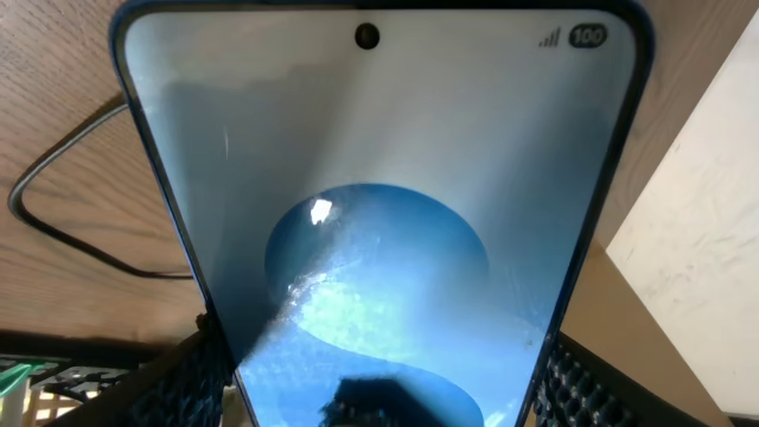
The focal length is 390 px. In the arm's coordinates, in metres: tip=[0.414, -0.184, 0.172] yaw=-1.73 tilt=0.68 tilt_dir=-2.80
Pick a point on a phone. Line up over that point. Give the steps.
Phone: pixel (383, 138)
Where the gripper would land: (378, 350)
Error right in the picture ~ 0.009 m
Error up in the picture ~ 0.051 m
Picture right, in the arm's axes = (cos(yaw), sin(yaw)) = (cos(-1.73), sin(-1.73)) = (-0.159, -0.987)
Picture up, in the arm's axes = (-sin(yaw), cos(yaw)) = (0.987, -0.159)
Move = error right * picture right + error up * picture up = 0.009 * (-0.159, -0.987) + 0.051 * (0.987, -0.159) = (0.049, -0.017) m
Goal = tip + move = (0.414, -0.184) + (0.049, -0.017) = (0.463, -0.201) m
Distance to move = sqrt(0.049**2 + (-0.017)**2) = 0.052 m
Lined up already (within 0.02 m)? 0.052 >= 0.02, so no
